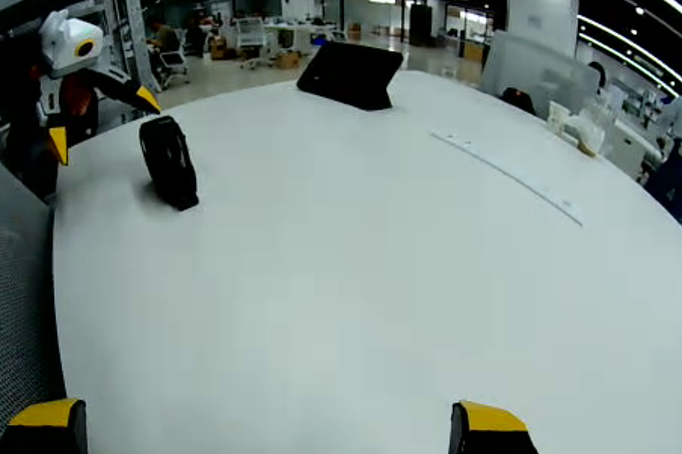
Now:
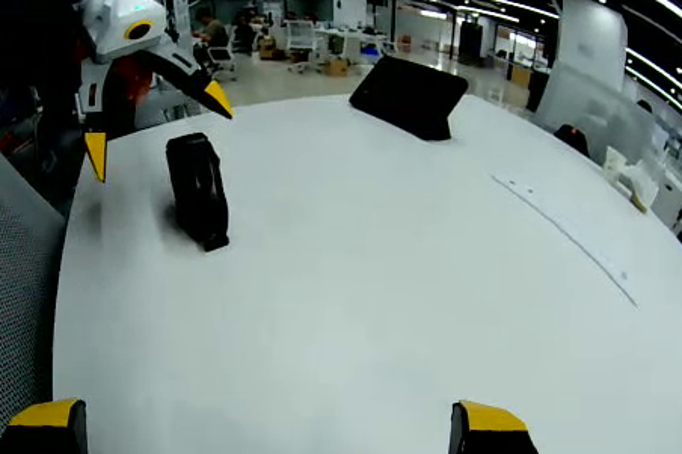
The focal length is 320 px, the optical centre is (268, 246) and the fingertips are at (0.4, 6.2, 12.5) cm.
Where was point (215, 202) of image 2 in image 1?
[184, 169]
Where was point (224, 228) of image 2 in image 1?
[193, 190]
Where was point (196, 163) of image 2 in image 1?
[167, 138]
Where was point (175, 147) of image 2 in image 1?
[147, 128]
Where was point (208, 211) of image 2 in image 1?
[179, 178]
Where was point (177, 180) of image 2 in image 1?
[150, 154]
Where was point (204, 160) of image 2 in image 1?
[172, 135]
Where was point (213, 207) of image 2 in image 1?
[183, 173]
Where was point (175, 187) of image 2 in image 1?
[149, 162]
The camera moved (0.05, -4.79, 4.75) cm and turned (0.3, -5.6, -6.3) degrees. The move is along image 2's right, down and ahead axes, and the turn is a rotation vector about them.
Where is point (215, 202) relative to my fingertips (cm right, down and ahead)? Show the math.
In image 1: (184, 169)
Lens distortion: too large to triangulate
Depth by eye ~ 27.8 cm
Right of the camera = (x - centre x) * depth / focal length = (215 - 268) * 27.8 / 320 = -4.6 cm
Down from the camera = (y - centre y) * depth / focal length = (202 - 246) * 27.8 / 320 = -3.8 cm
Offset = (right, down, depth) - fingertips = (-4.6, -3.8, 27.8) - (0.4, 6.2, 12.5) = (-5.0, -10.0, 15.3) cm
Between the fingers? no
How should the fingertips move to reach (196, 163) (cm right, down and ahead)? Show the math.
In image 1: (167, 138)
Lens distortion: too large to triangulate
Depth by eye ~ 26.9 cm
Right of the camera ~ -6.3 cm
Down from the camera ~ -7.3 cm
Offset = (right, down, depth) - fingertips = (-6.3, -7.3, 26.9) - (0.4, 6.2, 12.5) = (-6.7, -13.5, 14.4) cm
Between the fingers? no
